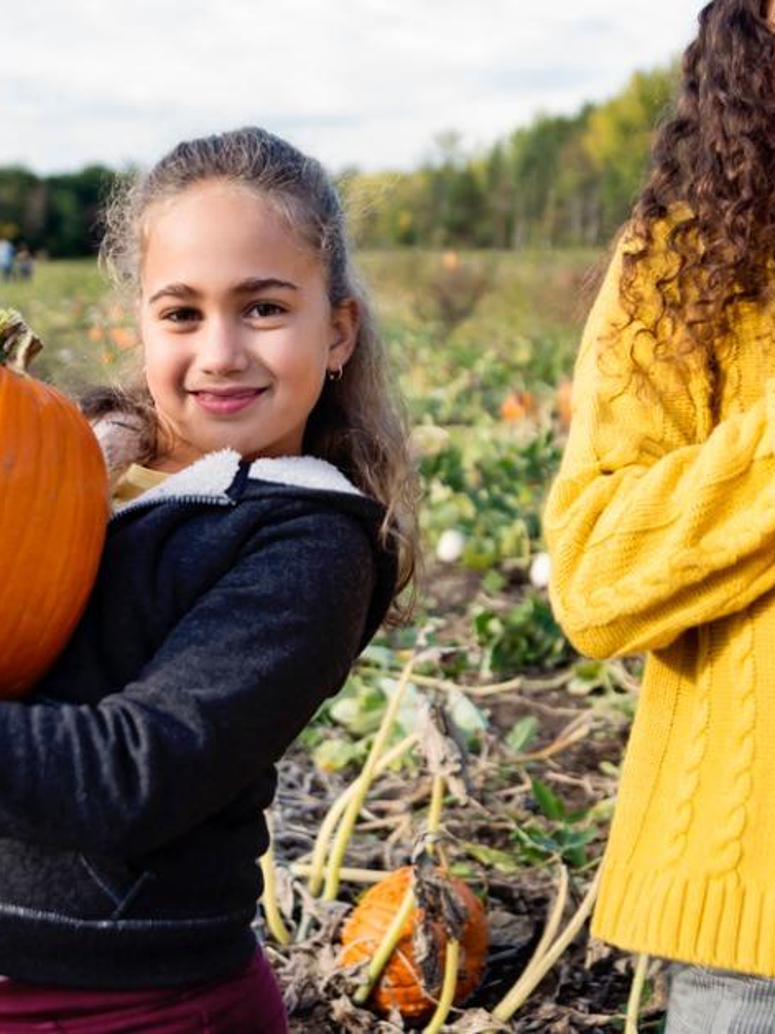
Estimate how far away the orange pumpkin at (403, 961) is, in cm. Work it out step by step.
Opposite edges: (411, 867), (411, 1023)
Physical size ≈ 27.8 cm
Size in the image = 1023 - 867 = 156 px
Focal length ≈ 1370 px
Depth = focal length · physical size / size in the image = 1370 · 27.8 / 156 = 244.1 cm
